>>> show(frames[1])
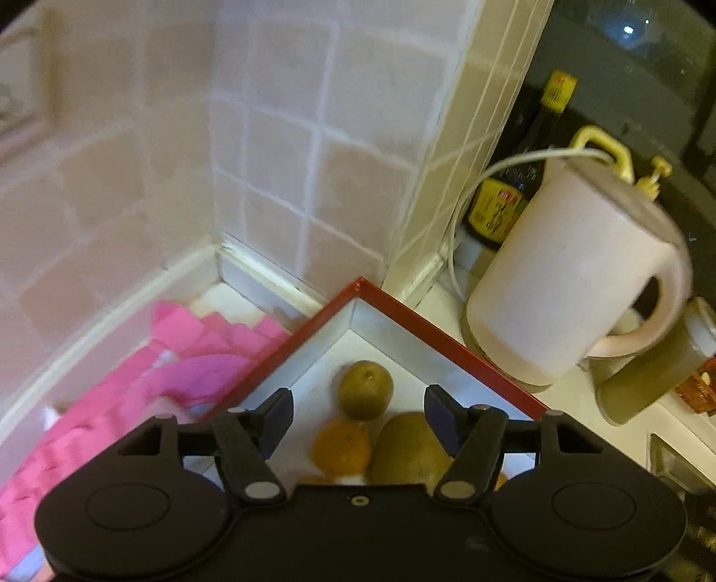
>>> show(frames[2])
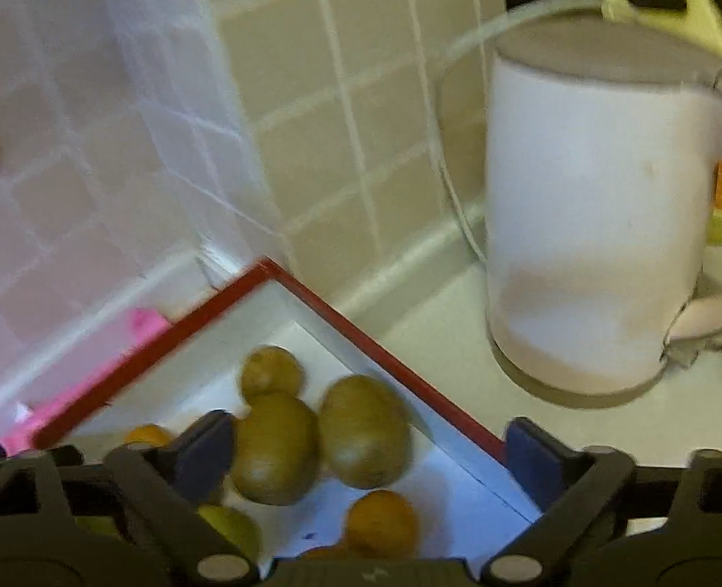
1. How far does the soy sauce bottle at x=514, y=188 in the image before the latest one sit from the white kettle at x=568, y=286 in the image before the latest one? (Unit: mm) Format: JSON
{"estimate_mm": 179}
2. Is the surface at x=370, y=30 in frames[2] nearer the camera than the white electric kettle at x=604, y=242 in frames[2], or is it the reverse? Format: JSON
{"estimate": "white electric kettle at x=604, y=242 in frames[2]"}
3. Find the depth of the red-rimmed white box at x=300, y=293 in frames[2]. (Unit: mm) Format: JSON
{"estimate_mm": 327}
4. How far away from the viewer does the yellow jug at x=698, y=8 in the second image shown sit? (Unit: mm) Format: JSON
{"estimate_mm": 255}
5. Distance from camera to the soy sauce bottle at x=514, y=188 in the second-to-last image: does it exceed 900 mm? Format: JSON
{"estimate": false}
